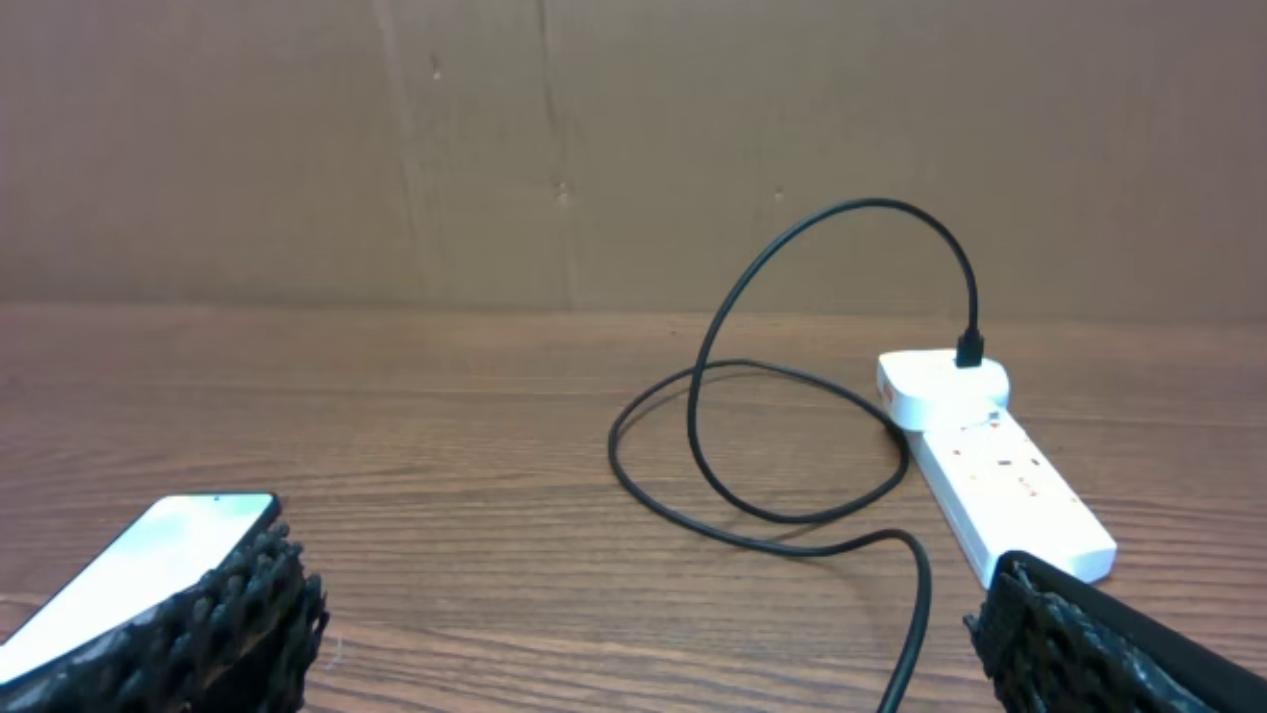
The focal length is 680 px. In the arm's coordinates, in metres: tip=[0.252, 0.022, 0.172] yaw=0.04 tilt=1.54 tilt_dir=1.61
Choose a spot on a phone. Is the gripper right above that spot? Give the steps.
Phone: pixel (188, 532)
Spot straight below the gripper: below the image
Error right in the image: about -0.270 m
Error up in the image: about 0.213 m
Image right, in the arm's axes = (cos(yaw), sin(yaw)) = (cos(0.04), sin(0.04)) = (0.999, 0.040)
Image up, in the arm's axes = (-sin(yaw), cos(yaw)) = (-0.040, 0.999)
Move = error right * image right + error up * image up = -0.270 * (0.999, 0.040) + 0.213 * (-0.040, 0.999) = (-0.278, 0.202) m
New position = tip + move = (0.252, 0.022) + (-0.278, 0.202) = (-0.026, 0.224) m
Distance to move = sqrt((-0.278)^2 + 0.202^2) = 0.344 m
Lined up (within 0.02 m)? 0.344 >= 0.02, so no
